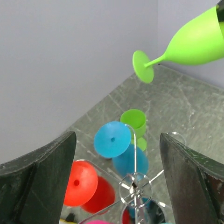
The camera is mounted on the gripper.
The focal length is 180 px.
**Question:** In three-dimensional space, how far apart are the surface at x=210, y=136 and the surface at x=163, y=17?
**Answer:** Around 57.9 centimetres

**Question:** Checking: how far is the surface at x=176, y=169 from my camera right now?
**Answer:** Around 11.2 centimetres

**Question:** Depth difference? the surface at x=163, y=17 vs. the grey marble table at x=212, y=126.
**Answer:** Around 14.5 centimetres

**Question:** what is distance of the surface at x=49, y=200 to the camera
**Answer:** Around 10.6 centimetres

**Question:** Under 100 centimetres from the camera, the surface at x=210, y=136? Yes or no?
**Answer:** Yes

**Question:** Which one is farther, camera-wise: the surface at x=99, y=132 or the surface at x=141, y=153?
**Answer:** The surface at x=141, y=153

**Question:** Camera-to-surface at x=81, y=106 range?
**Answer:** Around 82.8 centimetres

